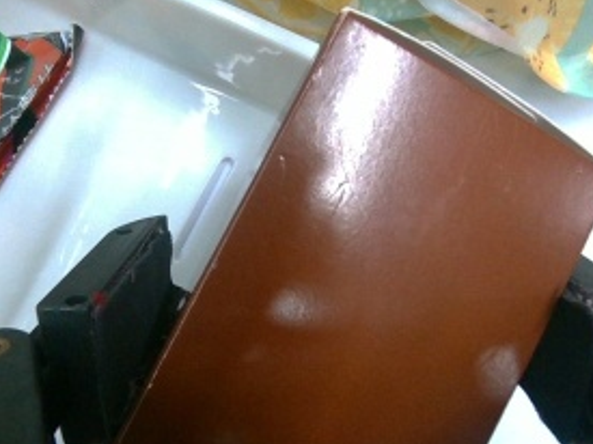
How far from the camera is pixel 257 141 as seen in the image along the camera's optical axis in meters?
0.151

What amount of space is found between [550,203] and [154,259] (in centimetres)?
6.7

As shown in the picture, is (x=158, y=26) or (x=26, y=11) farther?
(x=26, y=11)

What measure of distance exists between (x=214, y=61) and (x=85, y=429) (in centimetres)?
10.7

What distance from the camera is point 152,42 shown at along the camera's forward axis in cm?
14.5

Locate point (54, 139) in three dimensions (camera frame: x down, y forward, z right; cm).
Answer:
(-2.7, 14.9, -7.8)

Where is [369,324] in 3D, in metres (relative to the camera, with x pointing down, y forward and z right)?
(0.015, 0.068, 0.011)

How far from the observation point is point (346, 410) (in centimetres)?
6.8

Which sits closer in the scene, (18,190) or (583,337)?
(583,337)

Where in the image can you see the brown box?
(365, 289)

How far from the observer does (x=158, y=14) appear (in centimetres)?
13.0

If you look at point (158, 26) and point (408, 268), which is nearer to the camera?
point (408, 268)

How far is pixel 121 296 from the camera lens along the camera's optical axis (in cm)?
7.4

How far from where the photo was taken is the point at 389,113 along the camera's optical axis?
0.066 meters

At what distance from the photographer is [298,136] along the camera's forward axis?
0.213 feet

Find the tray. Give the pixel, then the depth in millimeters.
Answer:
(149, 115), 152 millimeters

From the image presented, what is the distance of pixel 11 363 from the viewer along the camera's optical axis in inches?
2.37

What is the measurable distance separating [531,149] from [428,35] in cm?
8.9

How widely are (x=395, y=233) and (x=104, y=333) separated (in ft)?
0.148
